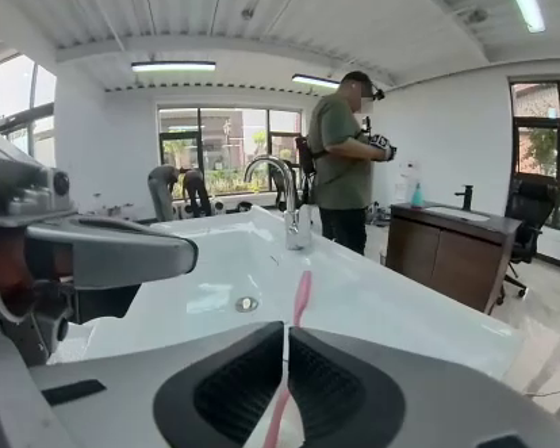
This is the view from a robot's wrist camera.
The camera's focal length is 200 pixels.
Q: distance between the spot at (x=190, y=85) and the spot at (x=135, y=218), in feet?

About 10 feet.

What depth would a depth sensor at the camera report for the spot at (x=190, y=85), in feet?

About 12 feet.

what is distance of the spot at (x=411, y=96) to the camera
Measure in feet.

About 10 feet.

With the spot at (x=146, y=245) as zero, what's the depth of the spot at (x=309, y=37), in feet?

About 7 feet.

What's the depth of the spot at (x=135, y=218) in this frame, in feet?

About 12 feet.

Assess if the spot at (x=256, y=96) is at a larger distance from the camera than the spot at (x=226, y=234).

Yes.

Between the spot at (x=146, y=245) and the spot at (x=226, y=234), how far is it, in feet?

About 2 feet.

